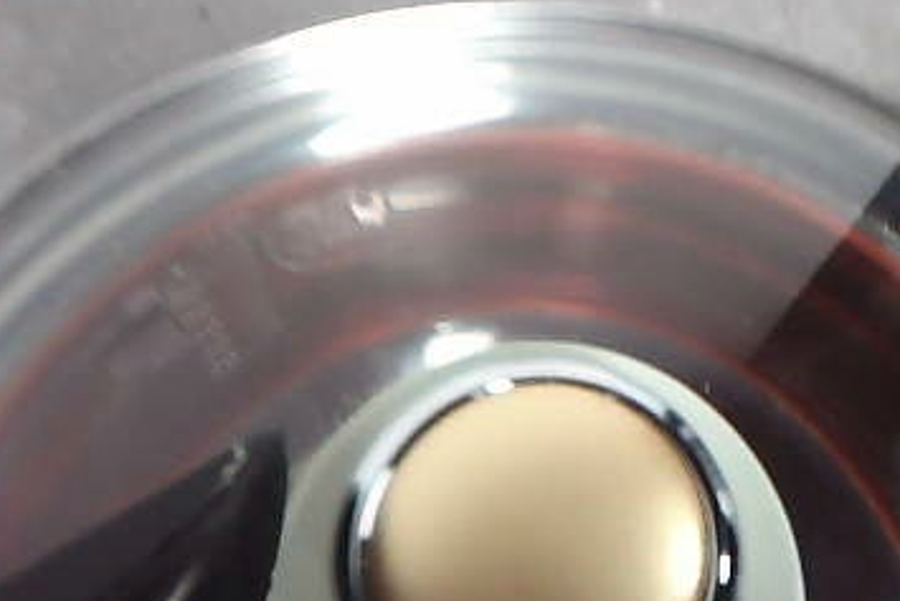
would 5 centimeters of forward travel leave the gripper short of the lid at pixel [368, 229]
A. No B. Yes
B
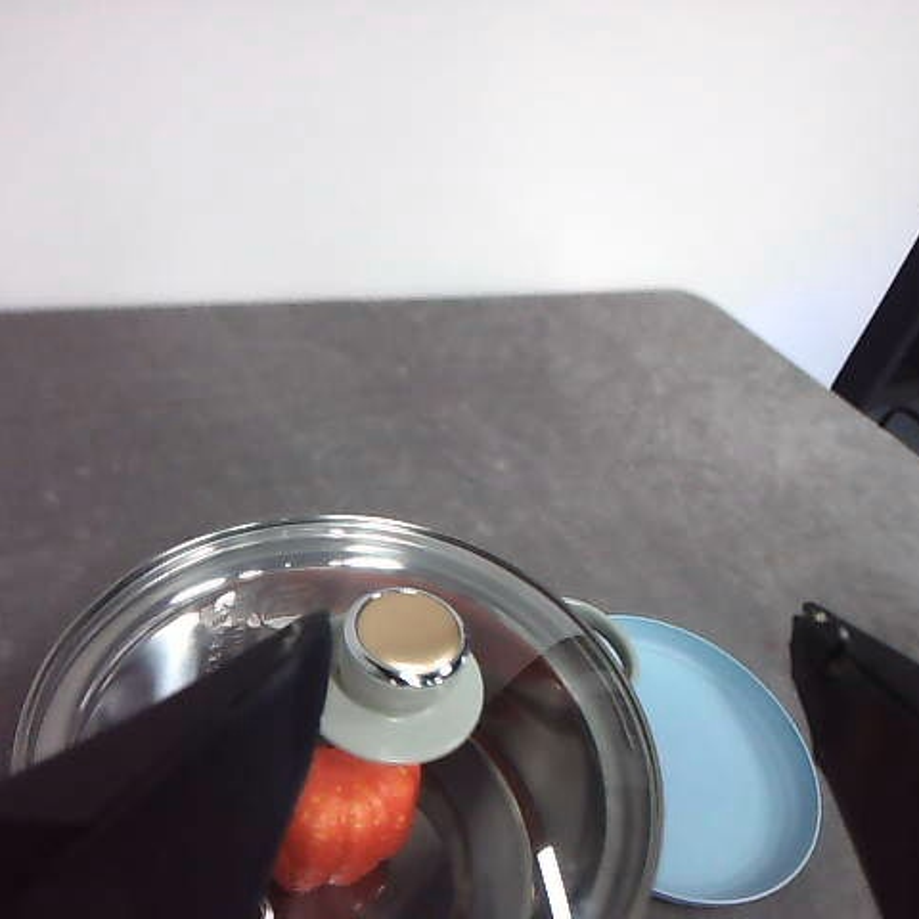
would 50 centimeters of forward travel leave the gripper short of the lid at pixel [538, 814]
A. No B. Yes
A
